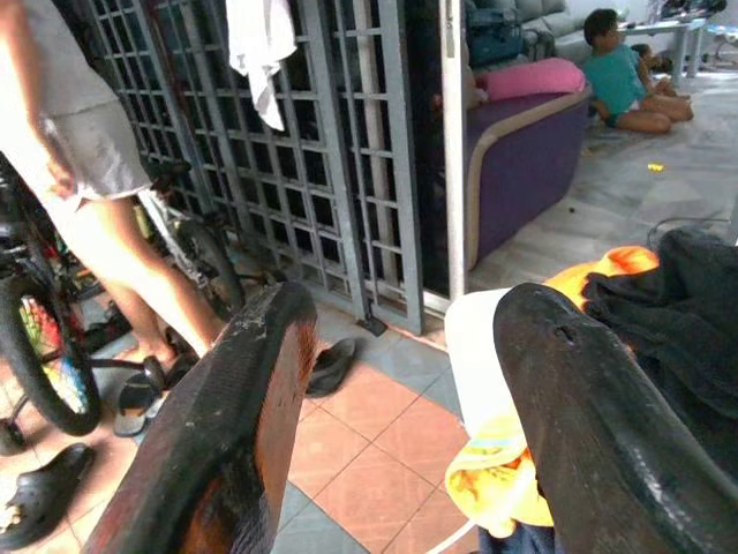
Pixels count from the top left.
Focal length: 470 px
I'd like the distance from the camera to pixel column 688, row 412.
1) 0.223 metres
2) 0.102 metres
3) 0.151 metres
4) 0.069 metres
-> 1)
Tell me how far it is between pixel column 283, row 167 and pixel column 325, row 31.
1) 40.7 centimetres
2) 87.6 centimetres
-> 1)
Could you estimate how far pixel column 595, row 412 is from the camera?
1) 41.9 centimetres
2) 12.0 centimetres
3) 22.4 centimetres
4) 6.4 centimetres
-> 4)
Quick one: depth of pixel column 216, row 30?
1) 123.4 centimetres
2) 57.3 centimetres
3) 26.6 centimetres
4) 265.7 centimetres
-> 1)
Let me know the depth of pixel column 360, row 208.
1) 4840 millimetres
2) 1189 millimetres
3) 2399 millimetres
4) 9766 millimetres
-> 2)
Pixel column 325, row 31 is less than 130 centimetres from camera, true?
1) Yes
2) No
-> 1)
